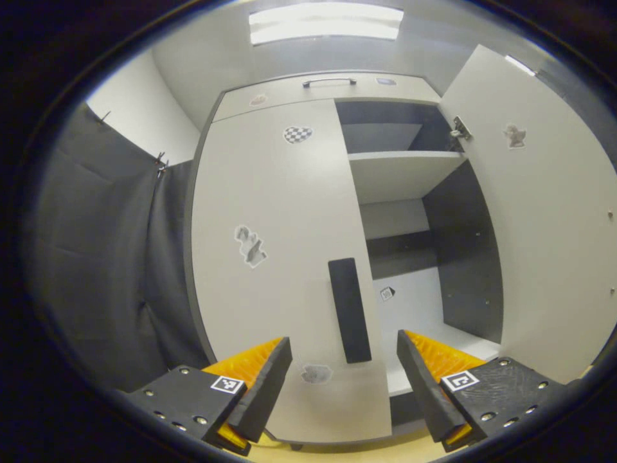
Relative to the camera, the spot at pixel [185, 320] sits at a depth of 74.4 centimetres.
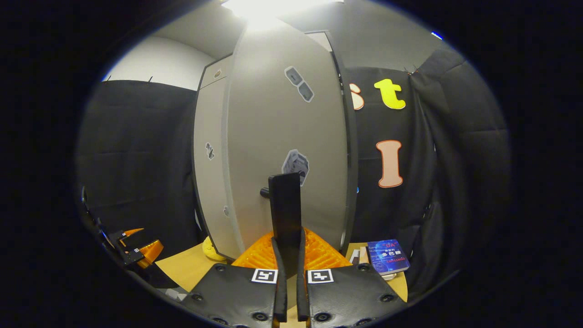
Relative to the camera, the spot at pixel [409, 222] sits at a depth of 50.6 centimetres.
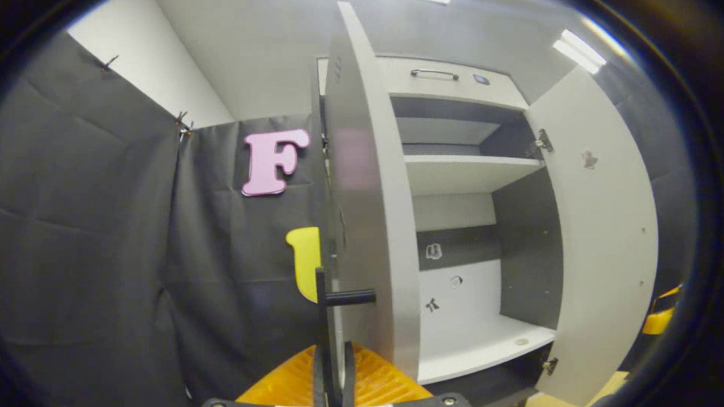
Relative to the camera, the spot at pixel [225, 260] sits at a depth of 74.2 centimetres.
